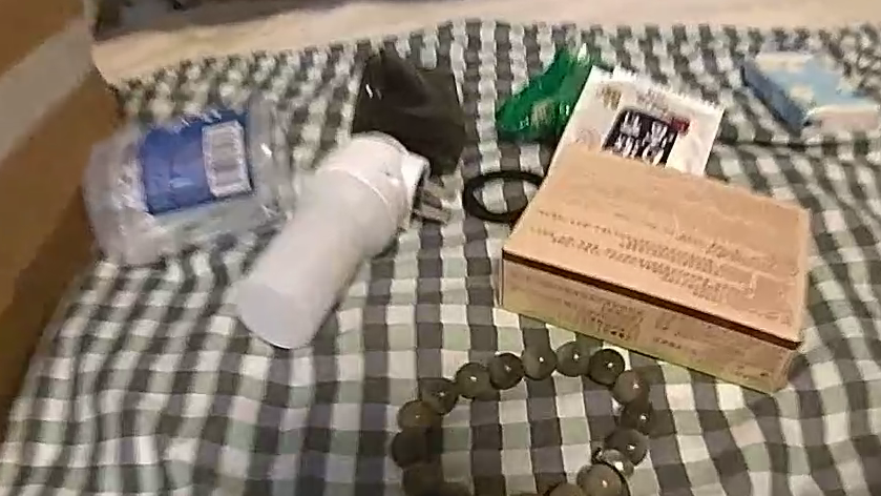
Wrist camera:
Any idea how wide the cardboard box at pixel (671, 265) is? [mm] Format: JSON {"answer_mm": 103}
